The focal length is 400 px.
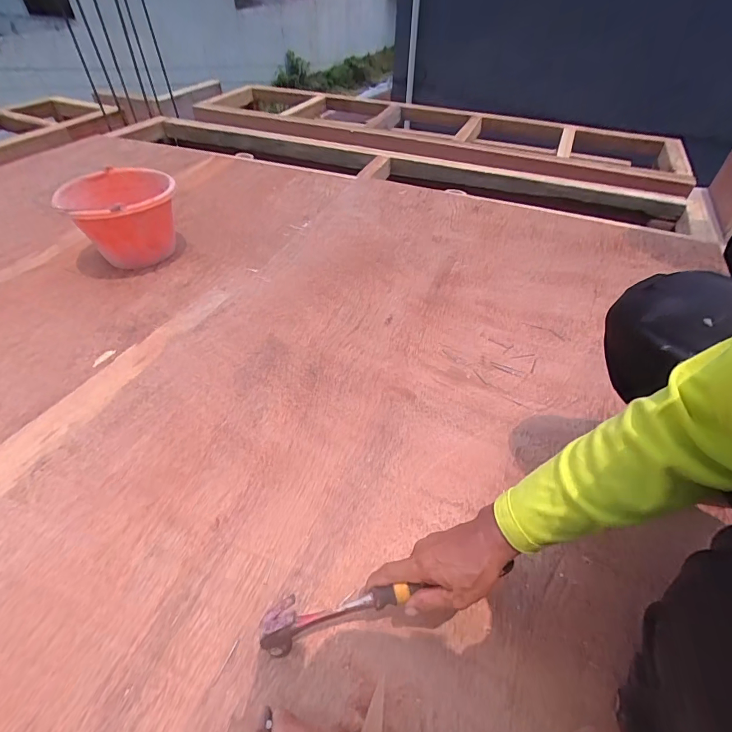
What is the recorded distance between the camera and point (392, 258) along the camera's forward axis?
3.365 ft

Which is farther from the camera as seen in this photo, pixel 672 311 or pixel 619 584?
pixel 619 584

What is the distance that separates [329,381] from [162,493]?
12.27 inches

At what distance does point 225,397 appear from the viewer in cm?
69.5

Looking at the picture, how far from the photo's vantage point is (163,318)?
827 mm

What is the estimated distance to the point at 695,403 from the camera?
284 mm

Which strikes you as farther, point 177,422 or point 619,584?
point 177,422

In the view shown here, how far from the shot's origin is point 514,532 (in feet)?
1.234

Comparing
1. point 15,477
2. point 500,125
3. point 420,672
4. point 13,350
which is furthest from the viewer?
point 500,125

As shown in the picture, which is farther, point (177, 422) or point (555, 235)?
point (555, 235)

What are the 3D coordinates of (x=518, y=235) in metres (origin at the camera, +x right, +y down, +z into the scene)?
(0.442, -0.377, 1.140)

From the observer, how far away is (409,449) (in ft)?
2.056

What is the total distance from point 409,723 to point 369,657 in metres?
0.068

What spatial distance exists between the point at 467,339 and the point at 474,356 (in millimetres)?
52

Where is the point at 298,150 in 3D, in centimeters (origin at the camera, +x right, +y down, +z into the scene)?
(-27.9, -89.2, 164.2)

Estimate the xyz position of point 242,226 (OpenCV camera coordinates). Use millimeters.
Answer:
(-348, -395, 1128)

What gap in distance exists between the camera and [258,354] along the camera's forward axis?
75.9 cm

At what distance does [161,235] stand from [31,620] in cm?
79.5

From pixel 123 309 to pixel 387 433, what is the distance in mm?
636

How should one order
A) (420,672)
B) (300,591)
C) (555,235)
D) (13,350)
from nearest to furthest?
(420,672) → (300,591) → (13,350) → (555,235)

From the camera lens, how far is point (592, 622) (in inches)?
18.26

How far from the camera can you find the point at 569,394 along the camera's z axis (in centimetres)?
71.8

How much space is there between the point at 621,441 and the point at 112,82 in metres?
2.249
